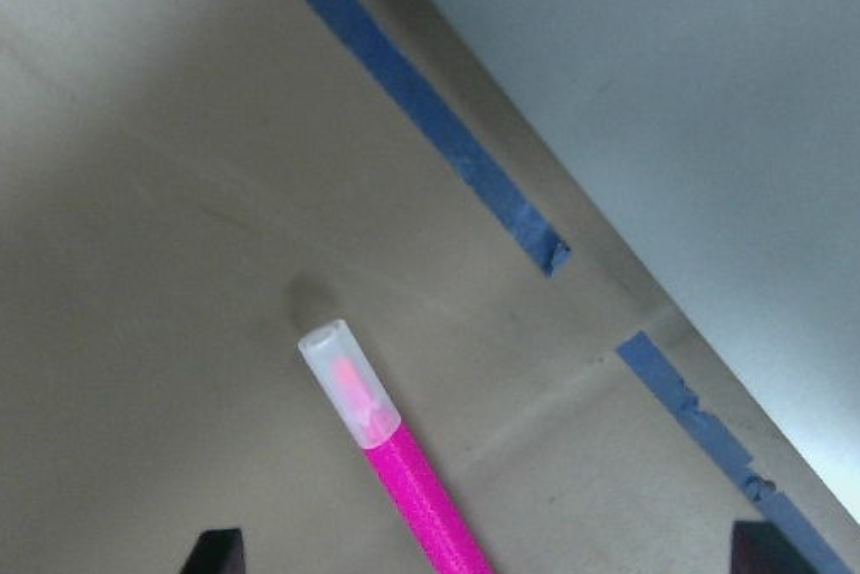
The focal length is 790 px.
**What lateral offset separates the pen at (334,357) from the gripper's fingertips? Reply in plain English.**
Close to 3.8 centimeters left.

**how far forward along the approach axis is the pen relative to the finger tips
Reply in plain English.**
Around 7.2 centimeters to go.

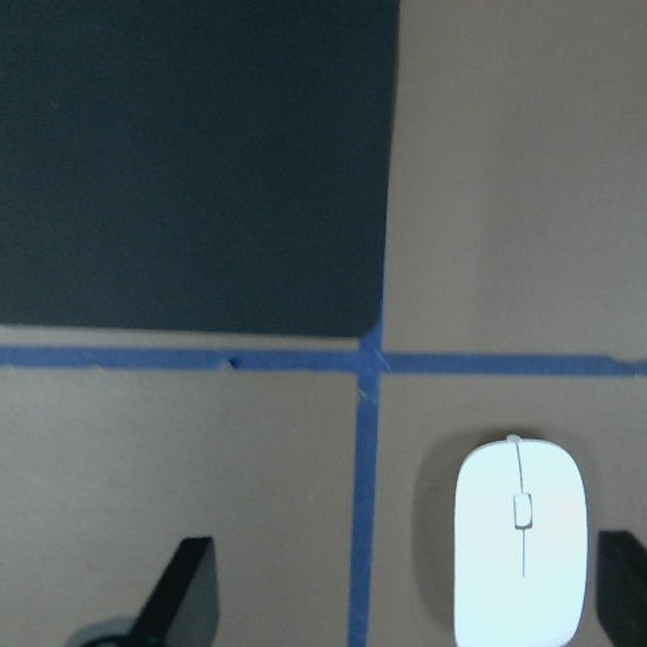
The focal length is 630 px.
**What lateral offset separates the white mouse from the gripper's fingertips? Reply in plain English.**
Close to 5.8 centimeters right.

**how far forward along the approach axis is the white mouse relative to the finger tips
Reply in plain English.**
Around 10.6 centimeters to go.

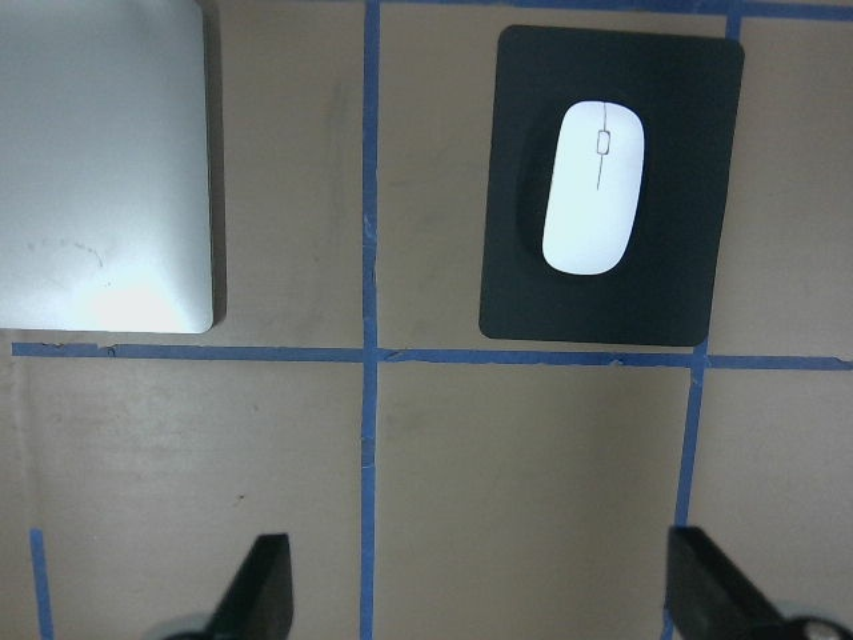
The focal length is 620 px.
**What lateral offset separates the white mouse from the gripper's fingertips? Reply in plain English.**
Close to 9.3 centimeters right.

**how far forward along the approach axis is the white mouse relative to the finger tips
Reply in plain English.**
Around 25.4 centimeters to go.

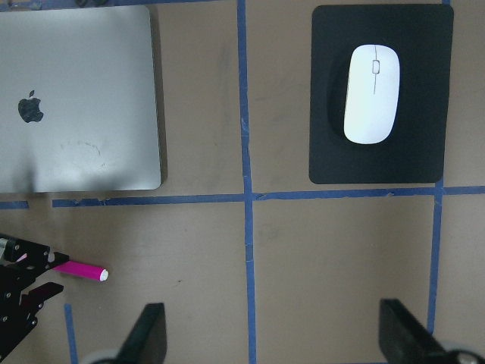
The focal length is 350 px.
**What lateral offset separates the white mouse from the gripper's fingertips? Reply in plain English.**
Close to 13.3 centimeters right.

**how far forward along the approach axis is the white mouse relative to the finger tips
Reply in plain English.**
Around 25.5 centimeters to go.

